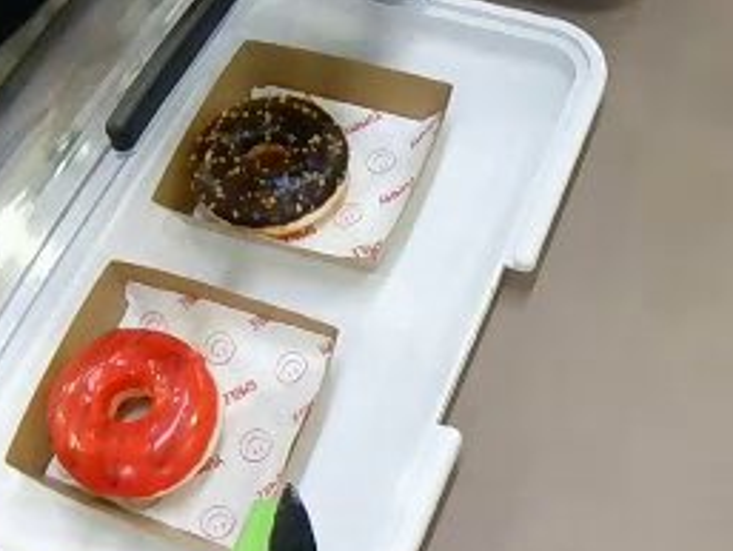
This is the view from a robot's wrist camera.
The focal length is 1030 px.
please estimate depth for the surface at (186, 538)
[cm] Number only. 50.6
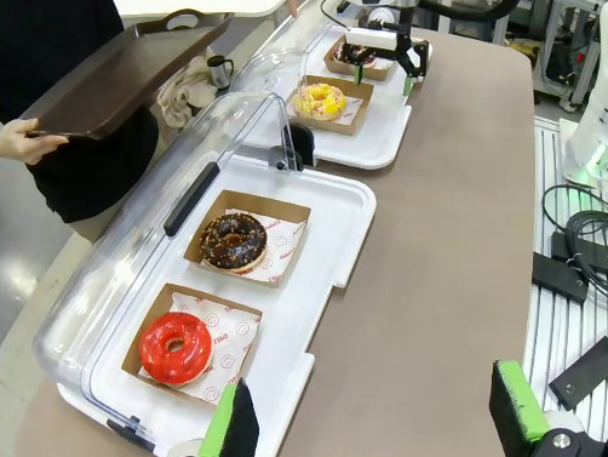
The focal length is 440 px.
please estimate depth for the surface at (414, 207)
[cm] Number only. 65.4
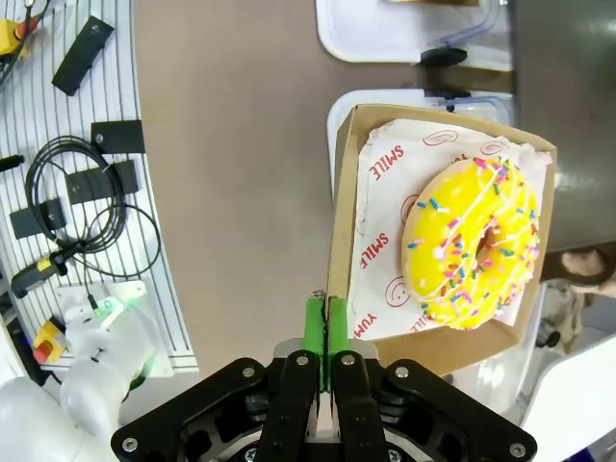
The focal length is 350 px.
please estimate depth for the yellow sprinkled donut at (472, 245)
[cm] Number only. 15.4
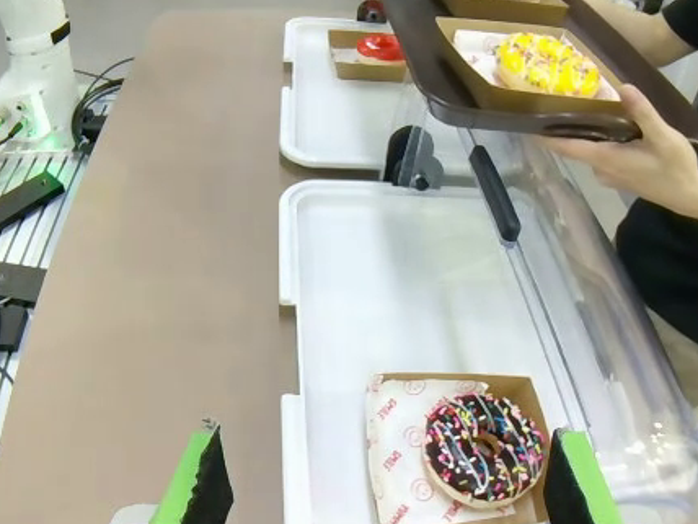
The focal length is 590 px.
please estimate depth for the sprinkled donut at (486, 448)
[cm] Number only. 41.3
